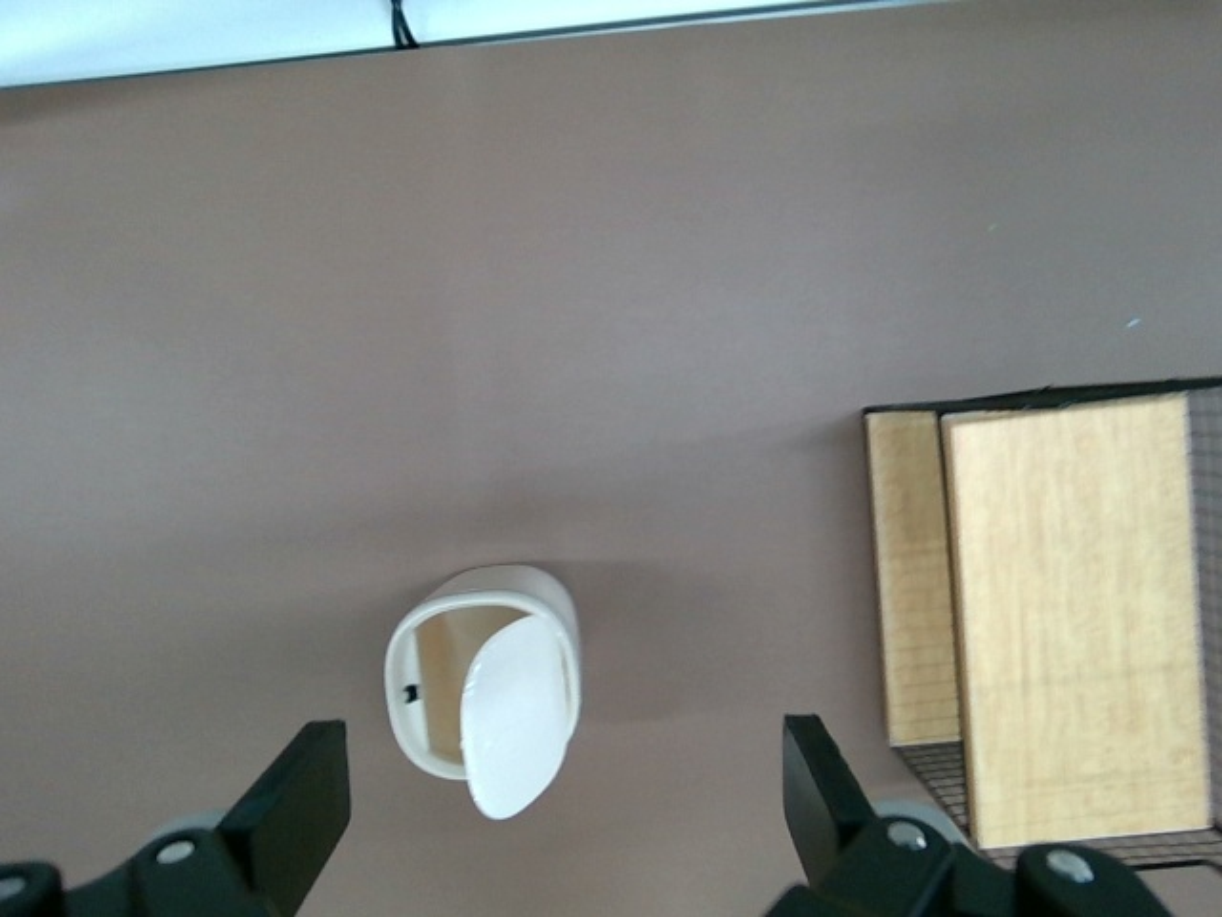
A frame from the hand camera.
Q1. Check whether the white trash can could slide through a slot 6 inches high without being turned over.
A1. nope

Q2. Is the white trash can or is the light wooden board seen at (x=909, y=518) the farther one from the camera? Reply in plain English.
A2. My answer is the light wooden board.

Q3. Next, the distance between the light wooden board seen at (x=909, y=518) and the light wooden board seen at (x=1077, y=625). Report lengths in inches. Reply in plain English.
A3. They're about 6.5 inches apart.

